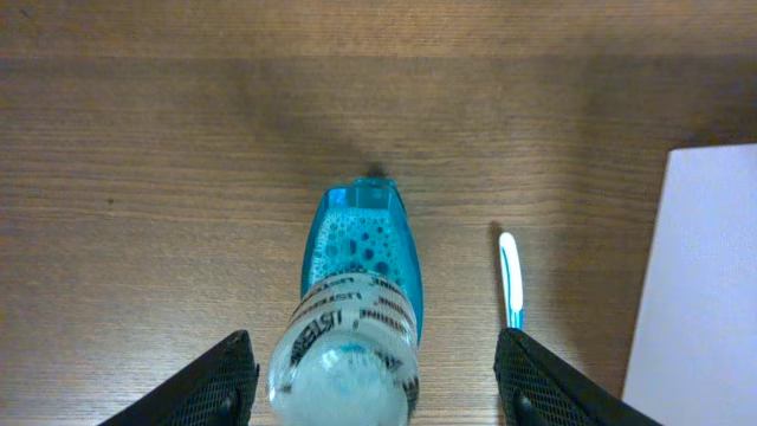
Turned a quarter turn clockwise, would the toothbrush at <509, 249> sit above the bottle at <343, 374> in the picture?
A: no B: yes
A: no
If each object's y is its pixel distance from the top edge of the image, which is nearer zero, the bottle at <343, 374> or the toothbrush at <509, 249>?
A: the toothbrush B: the bottle
A: the toothbrush
Turned a quarter turn counterclockwise, would the toothbrush at <509, 249> sit above the bottle at <343, 374> in the picture?
A: no B: yes
B: yes
If the photo were flipped upside down, which of the bottle at <343, 374> or the toothbrush at <509, 249> would end up nearer the top edge?
A: the toothbrush B: the bottle
B: the bottle
